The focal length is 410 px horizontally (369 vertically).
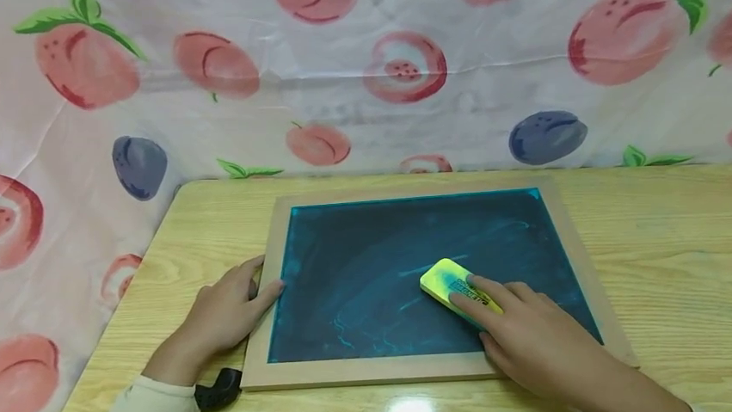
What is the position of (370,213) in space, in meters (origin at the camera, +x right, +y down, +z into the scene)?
(0.007, 0.012, 0.582)

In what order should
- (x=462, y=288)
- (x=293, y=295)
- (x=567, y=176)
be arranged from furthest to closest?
(x=567, y=176), (x=293, y=295), (x=462, y=288)

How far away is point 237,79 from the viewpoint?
0.508m

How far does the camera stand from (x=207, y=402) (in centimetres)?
40.0

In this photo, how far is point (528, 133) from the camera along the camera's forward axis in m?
0.566

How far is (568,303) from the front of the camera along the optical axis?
1.456 feet

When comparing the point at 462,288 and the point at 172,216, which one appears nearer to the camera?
the point at 462,288

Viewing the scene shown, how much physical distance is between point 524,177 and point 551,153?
5.0 centimetres

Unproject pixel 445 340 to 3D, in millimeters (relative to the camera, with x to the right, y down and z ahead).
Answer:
(85, 160, 432)

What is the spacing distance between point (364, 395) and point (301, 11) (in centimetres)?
44.0

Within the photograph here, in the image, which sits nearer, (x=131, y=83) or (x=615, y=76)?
(x=615, y=76)

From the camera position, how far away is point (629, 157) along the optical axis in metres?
0.586

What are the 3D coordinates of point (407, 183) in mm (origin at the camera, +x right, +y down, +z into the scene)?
(63, -37, 622)

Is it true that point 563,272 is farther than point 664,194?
No

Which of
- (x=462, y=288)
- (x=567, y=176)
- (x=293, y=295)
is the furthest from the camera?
(x=567, y=176)

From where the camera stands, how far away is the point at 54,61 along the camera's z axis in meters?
0.471

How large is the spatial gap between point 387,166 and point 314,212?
13.7 cm

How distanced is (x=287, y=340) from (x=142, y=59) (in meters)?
0.404

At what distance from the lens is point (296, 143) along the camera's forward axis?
1.956ft

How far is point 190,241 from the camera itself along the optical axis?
1.946 ft

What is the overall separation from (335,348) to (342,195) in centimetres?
25.3

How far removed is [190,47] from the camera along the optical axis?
0.479 meters

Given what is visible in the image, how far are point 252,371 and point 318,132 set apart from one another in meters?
0.343
